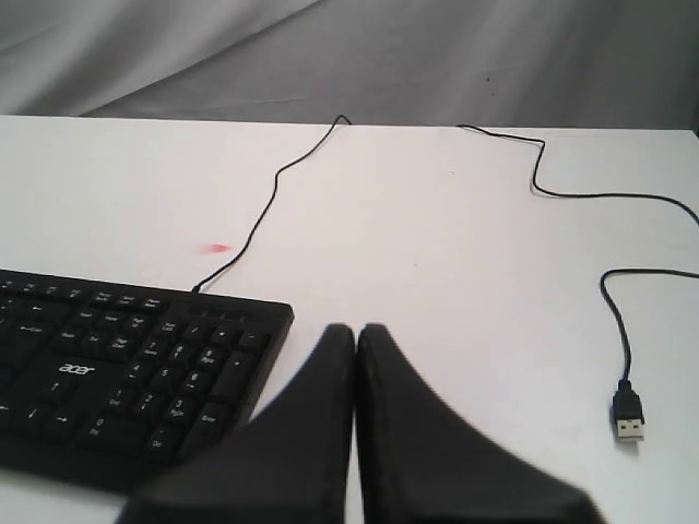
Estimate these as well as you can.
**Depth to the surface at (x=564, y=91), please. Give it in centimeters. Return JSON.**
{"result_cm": 117.2}

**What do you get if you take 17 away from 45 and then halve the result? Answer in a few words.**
You get 14

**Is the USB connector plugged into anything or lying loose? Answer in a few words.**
Lying loose, not plugged in

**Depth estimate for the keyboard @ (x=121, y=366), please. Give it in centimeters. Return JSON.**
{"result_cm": 32.7}

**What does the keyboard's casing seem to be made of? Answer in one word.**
Plastic

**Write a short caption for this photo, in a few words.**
Black wired keyboard on a white table

